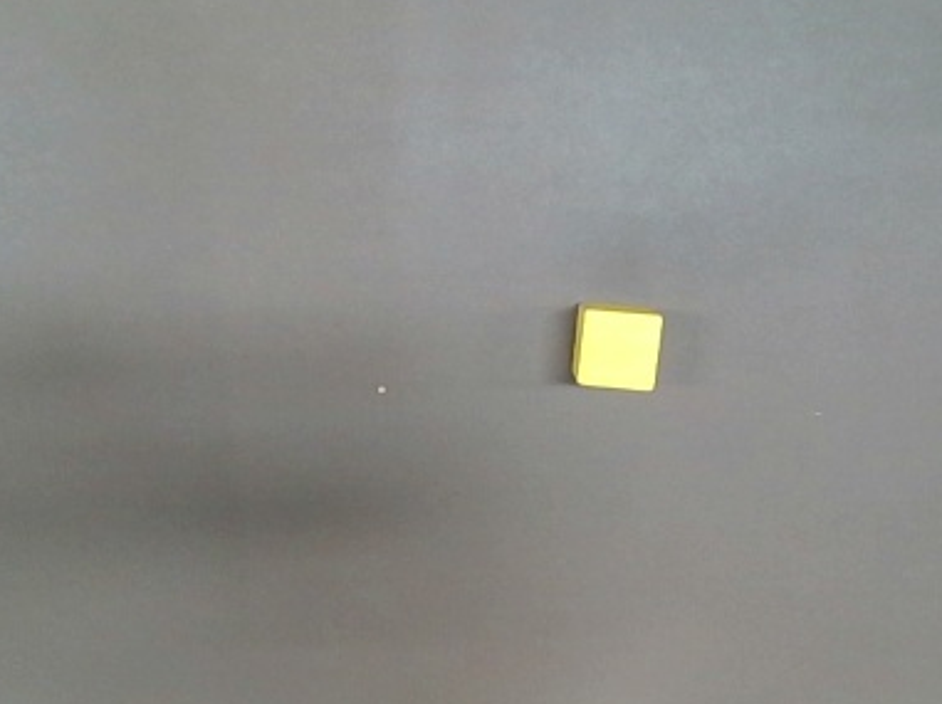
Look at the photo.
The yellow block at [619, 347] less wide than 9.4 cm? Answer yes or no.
yes
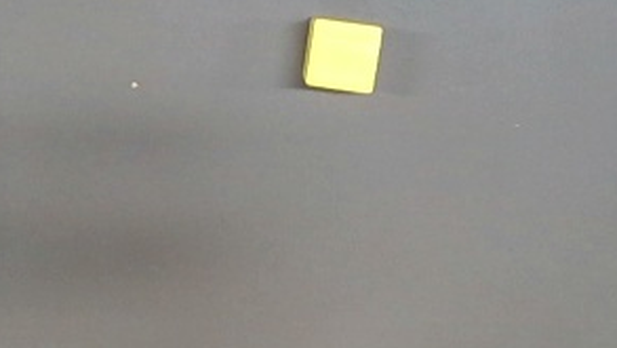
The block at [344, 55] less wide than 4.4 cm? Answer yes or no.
no
